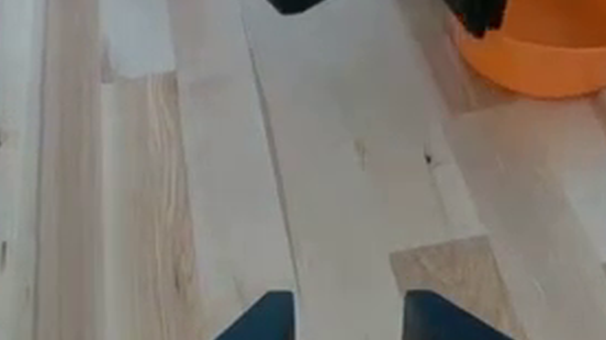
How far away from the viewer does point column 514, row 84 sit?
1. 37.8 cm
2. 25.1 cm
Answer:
1
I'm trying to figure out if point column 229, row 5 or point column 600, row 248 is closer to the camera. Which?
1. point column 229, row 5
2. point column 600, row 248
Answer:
2
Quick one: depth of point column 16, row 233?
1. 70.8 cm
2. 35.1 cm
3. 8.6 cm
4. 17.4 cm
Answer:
2
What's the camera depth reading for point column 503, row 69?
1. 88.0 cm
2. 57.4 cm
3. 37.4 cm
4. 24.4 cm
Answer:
3
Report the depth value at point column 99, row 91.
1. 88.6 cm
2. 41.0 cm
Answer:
2
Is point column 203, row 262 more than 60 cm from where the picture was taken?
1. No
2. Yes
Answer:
1
